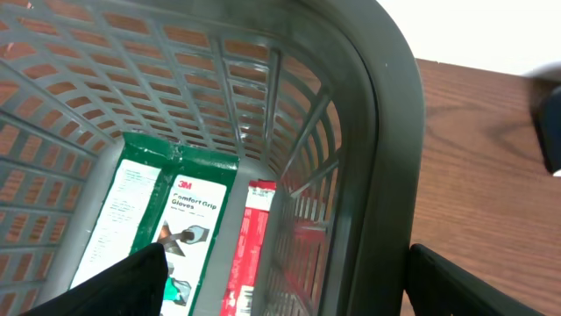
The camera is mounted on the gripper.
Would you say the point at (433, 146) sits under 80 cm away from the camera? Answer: Yes
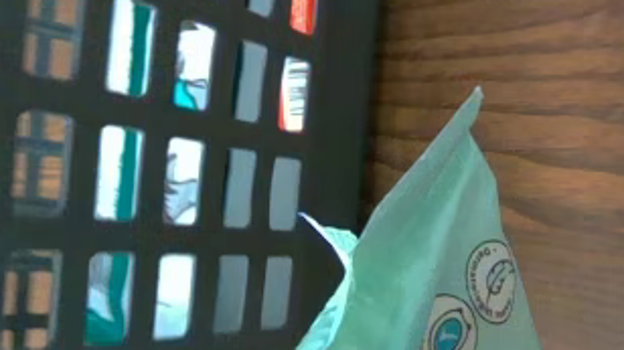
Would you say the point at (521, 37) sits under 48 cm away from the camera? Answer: Yes
